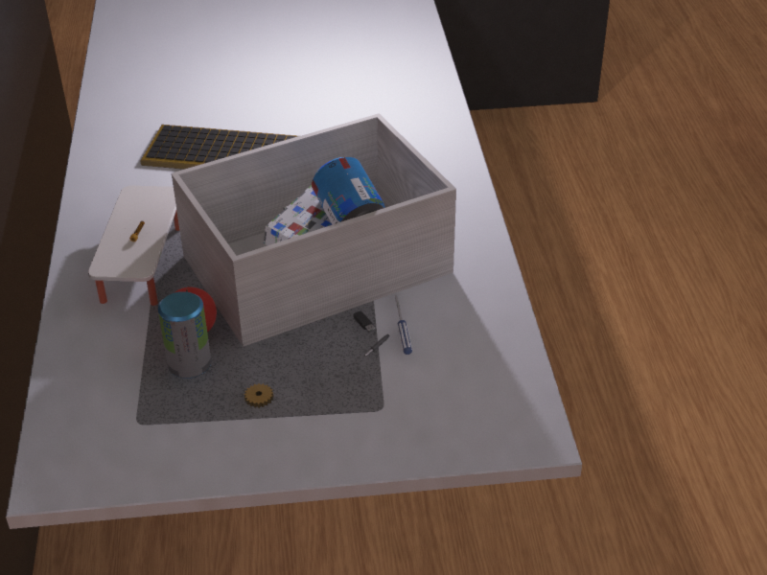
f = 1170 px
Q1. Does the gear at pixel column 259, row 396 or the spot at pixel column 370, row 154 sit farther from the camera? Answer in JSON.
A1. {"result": "spot at pixel column 370, row 154"}

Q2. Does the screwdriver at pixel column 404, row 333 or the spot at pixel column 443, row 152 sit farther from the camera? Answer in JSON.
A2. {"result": "spot at pixel column 443, row 152"}

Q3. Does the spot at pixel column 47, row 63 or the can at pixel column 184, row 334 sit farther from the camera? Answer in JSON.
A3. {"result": "spot at pixel column 47, row 63"}

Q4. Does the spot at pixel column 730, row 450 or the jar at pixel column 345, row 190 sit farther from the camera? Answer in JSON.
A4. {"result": "spot at pixel column 730, row 450"}

